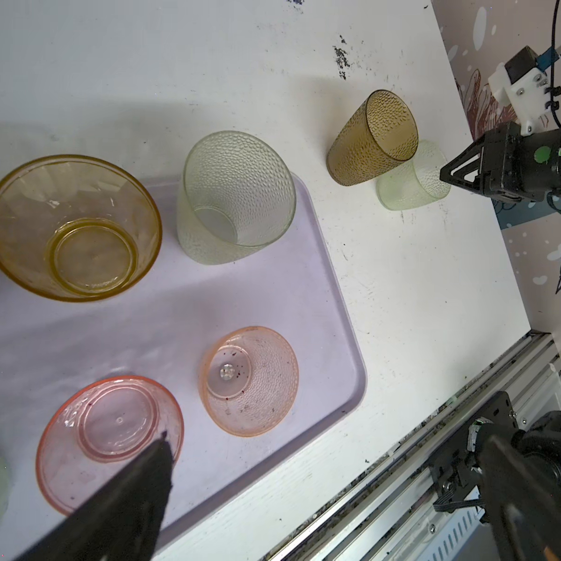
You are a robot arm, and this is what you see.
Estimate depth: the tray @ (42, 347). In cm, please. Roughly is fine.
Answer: 23 cm.
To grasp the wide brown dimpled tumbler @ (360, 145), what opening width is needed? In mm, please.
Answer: 70 mm.
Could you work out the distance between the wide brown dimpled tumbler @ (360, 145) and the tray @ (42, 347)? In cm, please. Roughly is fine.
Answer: 32 cm.
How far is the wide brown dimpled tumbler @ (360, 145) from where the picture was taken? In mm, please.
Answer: 337 mm.
